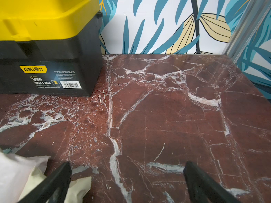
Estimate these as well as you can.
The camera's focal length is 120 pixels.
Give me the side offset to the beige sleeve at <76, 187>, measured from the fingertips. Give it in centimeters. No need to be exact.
6 cm left
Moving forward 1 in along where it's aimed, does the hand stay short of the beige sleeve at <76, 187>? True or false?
false
